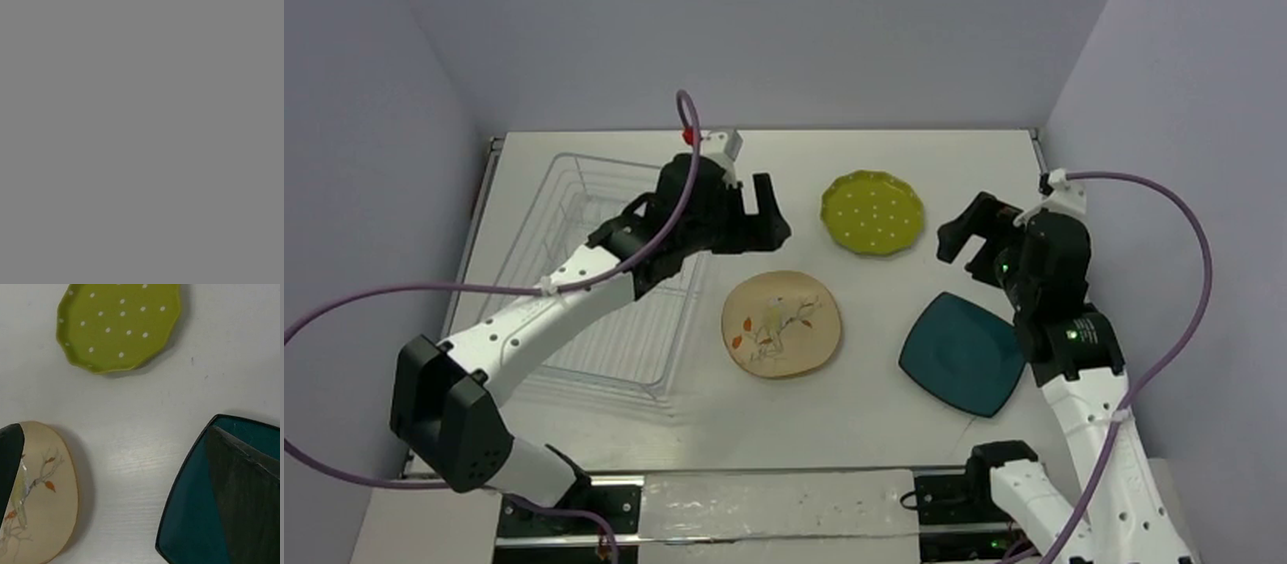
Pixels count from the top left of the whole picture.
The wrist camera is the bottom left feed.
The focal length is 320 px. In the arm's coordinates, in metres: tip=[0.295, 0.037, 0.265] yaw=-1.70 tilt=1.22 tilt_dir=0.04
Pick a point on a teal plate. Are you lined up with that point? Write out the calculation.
Teal plate: at (194, 541)
Going straight down, the gripper lands at: (211, 468)
Gap right in the picture ≈ -0.020 m
Gap up in the picture ≈ -0.076 m
Picture right, in the arm's axes = (cos(yaw), sin(yaw)) = (cos(-1.70), sin(-1.70)) = (-0.129, -0.992)
Picture up, in the arm's axes = (-sin(yaw), cos(yaw)) = (0.992, -0.129)
Move = gap right × picture right + gap up × picture up = -0.020 × (-0.129, -0.992) + (-0.076) × (0.992, -0.129) = (-0.073, 0.030) m
New position = tip + move = (0.295, 0.037) + (-0.073, 0.030) = (0.222, 0.067) m
Length of the move = √((-0.073)² + 0.030²) = 0.079 m
Lined up (within 0.02 m)? 0.079 ≥ 0.02, so no
